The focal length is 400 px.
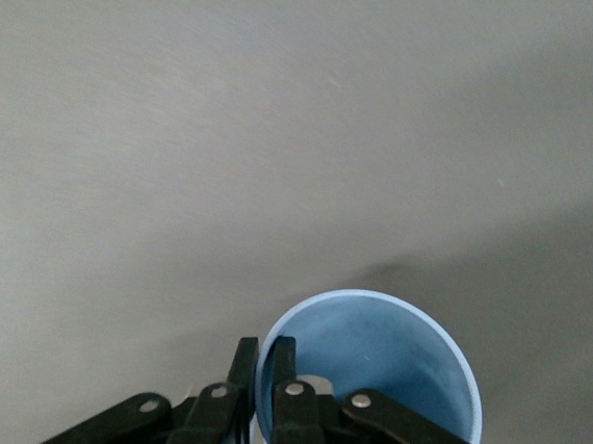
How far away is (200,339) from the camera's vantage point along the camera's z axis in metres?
0.24

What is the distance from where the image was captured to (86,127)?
0.22 metres

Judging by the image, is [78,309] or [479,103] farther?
[78,309]

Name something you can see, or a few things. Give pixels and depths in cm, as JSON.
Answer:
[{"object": "pale-blue cup", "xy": [374, 351], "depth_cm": 17.8}]

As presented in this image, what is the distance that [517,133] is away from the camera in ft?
0.56

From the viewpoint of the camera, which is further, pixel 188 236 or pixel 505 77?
pixel 188 236

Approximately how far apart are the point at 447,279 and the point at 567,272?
0.170 feet

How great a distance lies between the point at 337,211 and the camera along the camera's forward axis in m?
0.20

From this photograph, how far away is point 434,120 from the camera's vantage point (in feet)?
0.58

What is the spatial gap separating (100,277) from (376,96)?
0.630 feet

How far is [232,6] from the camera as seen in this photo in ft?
0.59

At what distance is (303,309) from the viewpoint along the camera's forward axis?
6.35 inches

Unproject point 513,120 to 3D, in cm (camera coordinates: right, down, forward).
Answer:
(9.1, -4.3, 17.0)

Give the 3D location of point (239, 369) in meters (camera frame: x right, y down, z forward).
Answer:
(-0.019, 0.049, 0.134)

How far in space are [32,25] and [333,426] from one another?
235 millimetres

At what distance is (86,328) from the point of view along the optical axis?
26.2 cm

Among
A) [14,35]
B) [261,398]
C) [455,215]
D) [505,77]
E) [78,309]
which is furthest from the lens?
[78,309]

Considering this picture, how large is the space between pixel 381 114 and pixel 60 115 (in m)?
0.17
